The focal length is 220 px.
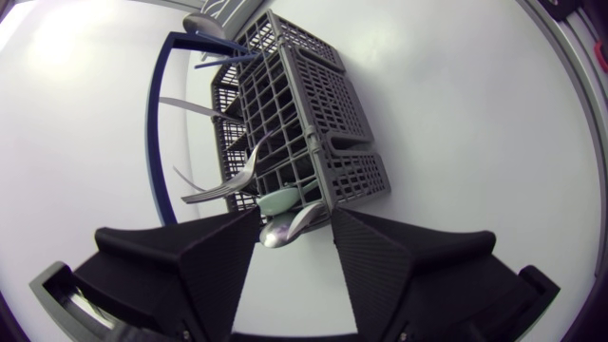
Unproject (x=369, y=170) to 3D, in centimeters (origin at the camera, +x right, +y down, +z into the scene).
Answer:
(7.2, 1.5, 20.0)

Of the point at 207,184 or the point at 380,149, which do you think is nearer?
the point at 380,149

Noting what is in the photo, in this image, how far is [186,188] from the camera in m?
0.675

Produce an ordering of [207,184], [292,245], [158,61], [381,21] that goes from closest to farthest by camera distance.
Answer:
[158,61]
[381,21]
[292,245]
[207,184]

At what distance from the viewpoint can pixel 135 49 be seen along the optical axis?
2.311 ft

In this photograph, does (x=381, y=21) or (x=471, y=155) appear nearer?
(x=471, y=155)

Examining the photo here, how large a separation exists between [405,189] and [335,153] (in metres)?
0.107

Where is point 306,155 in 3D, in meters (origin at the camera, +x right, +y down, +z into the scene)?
(0.008, 0.000, 0.157)

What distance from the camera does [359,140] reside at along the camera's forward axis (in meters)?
0.209

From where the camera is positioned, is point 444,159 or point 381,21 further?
point 381,21

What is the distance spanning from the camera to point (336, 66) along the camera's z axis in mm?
246

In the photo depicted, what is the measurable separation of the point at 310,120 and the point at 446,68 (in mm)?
164

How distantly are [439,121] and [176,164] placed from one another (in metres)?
0.759

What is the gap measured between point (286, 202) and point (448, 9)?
0.272 meters

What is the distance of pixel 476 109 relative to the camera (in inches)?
6.02

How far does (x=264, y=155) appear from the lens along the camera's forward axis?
7.27 inches

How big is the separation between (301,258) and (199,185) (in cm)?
45.5

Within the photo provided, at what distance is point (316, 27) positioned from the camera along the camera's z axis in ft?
0.977

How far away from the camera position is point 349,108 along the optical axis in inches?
8.69

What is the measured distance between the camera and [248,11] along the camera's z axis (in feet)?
1.363

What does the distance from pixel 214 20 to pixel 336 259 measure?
0.344 meters

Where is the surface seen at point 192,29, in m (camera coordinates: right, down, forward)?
(-0.120, -0.146, 0.200)

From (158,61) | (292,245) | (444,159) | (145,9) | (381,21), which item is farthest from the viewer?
(145,9)
